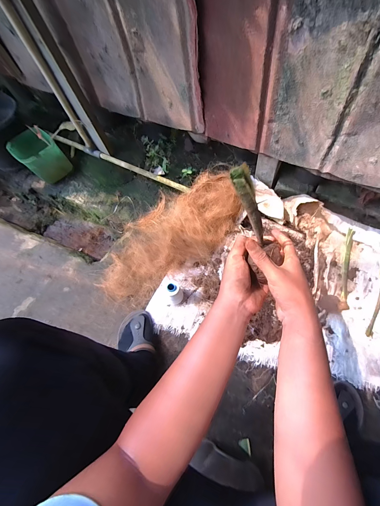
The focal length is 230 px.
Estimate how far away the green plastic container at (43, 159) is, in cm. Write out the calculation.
Edges: (20, 133), (60, 180)
Actual span ≈ 25.7 cm
Span in pixels = √((60 − 20)² + (180 − 133)²) = 62 px
Depth = focal length × actual span ÷ span in pixels = 230 × 25.7 ÷ 62 = 95.3 cm
